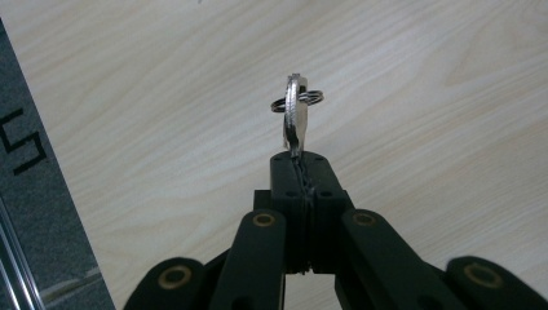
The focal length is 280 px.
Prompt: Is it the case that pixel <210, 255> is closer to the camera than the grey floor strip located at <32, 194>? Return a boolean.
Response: True

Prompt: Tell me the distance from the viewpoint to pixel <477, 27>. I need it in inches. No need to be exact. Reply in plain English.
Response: Looking through the camera, pixel <477, 27> is about 8 inches away.

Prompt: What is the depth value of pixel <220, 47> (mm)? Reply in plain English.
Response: The estimated depth of pixel <220, 47> from the camera is 221 millimetres.

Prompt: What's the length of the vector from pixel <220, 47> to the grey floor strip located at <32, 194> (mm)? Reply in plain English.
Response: From pixel <220, 47> to the grey floor strip located at <32, 194> it is 1030 millimetres.

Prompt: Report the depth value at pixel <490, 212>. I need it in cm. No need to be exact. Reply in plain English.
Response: Seen from the camera, pixel <490, 212> lies at a depth of 19 centimetres.

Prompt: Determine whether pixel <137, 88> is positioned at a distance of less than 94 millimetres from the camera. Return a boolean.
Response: False

